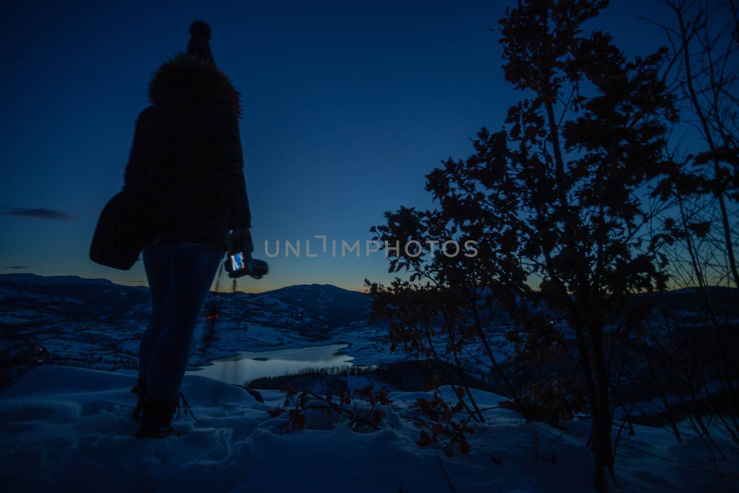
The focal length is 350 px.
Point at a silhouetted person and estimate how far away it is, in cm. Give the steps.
Position in the image: (184, 213)
Edges: (161, 435), (205, 23)
Apparent span = √((205 - 161)² + (435 - 23)²) = 414 px
True span ≈ 178.1 cm
Depth = focal length × true span / apparent span = 350 × 178.1 / 414 = 150.6 cm
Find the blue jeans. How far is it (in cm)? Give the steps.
Position in the image: (173, 311)
Edges: (157, 398), (186, 243)
Apparent span = √((186 - 157)² + (398 - 243)²) = 158 px
True span ≈ 63.5 cm
Depth = focal length × true span / apparent span = 350 × 63.5 / 158 = 140.7 cm
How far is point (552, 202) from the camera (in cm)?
144.8
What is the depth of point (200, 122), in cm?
156.0
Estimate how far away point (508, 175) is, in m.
1.560
